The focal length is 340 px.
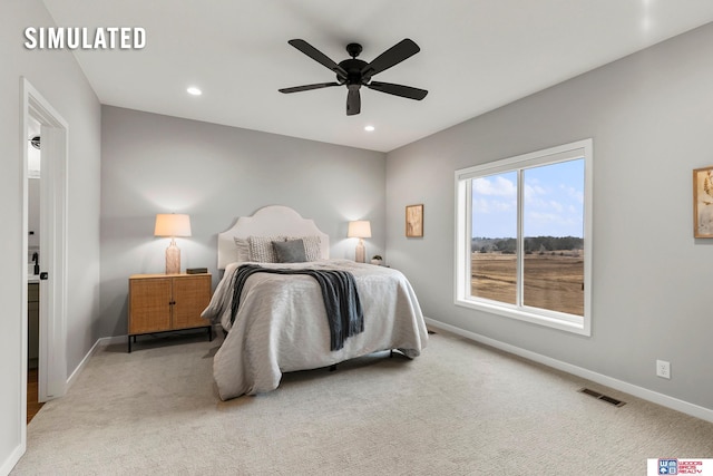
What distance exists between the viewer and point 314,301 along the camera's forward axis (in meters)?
2.91

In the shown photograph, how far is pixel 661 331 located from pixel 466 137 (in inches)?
110

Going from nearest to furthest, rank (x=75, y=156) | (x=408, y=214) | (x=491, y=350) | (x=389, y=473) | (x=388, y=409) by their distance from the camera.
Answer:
1. (x=389, y=473)
2. (x=388, y=409)
3. (x=75, y=156)
4. (x=491, y=350)
5. (x=408, y=214)

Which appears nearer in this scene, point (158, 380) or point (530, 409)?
point (530, 409)

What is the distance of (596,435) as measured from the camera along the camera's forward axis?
212 cm

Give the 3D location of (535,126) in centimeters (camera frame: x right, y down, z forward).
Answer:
(184, -115, 347)

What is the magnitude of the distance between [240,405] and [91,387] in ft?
4.36

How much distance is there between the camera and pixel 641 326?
267cm

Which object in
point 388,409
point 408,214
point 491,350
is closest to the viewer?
point 388,409

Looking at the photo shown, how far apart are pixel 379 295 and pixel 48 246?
2658mm

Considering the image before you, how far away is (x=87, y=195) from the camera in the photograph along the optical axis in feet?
10.8

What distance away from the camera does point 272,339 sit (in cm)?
265

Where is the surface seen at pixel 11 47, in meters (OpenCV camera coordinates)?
(-1.78, -0.99, 1.75)

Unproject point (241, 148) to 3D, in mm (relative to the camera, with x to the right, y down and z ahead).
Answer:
(-1604, -1240, 4699)

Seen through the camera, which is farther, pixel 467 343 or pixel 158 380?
pixel 467 343

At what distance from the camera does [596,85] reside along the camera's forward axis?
2.95 metres

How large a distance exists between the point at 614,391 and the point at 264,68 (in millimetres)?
4042

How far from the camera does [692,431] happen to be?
2.17 metres

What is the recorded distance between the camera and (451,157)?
4543mm

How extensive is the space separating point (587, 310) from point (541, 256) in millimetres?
767

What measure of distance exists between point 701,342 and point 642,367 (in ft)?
1.45

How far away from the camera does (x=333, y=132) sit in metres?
4.84

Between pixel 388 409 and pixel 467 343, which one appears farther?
pixel 467 343
